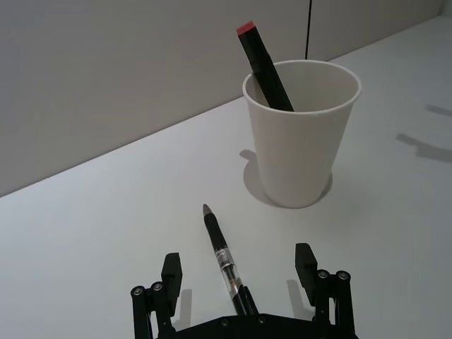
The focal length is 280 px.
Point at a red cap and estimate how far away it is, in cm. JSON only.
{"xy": [246, 28], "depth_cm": 21.2}
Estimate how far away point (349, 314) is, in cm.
13.9
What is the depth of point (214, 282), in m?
0.24
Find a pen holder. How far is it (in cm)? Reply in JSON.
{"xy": [299, 138], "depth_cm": 20.8}
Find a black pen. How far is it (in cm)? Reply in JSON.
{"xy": [219, 251], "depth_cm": 24.9}
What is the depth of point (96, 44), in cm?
29.4
